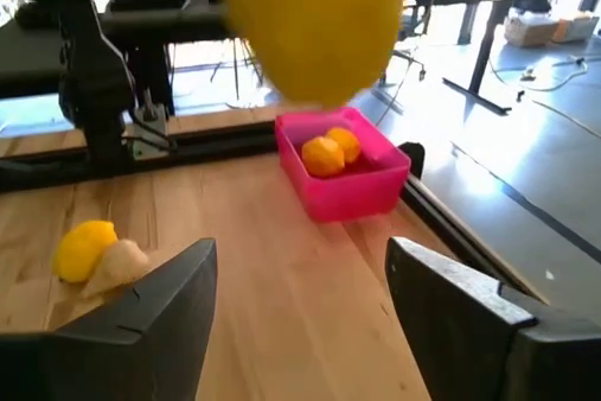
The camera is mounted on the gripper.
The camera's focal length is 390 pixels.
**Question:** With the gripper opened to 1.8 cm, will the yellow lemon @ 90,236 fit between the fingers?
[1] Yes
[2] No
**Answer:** 2

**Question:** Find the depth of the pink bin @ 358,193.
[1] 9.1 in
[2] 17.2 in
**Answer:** 2

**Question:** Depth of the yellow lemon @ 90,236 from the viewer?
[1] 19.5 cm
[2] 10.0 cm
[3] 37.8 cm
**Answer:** 3

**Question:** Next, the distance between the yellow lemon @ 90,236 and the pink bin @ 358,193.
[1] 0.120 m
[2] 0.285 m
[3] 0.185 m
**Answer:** 2

